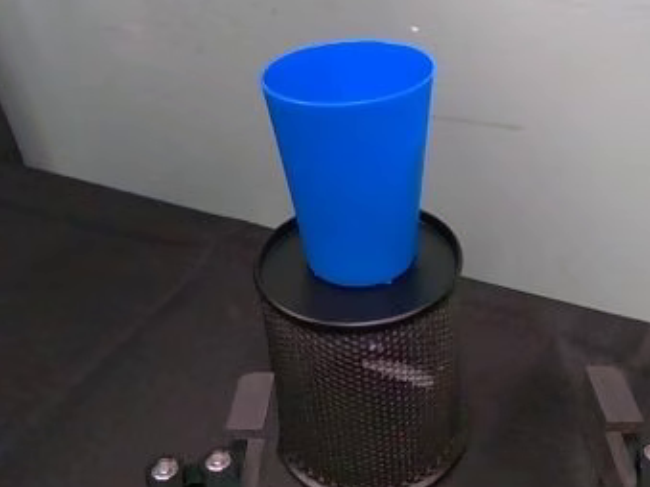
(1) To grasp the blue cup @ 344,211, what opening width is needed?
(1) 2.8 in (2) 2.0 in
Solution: 2
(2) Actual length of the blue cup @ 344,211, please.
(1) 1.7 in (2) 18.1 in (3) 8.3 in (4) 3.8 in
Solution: 4
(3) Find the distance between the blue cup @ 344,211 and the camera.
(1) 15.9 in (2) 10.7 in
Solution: 2
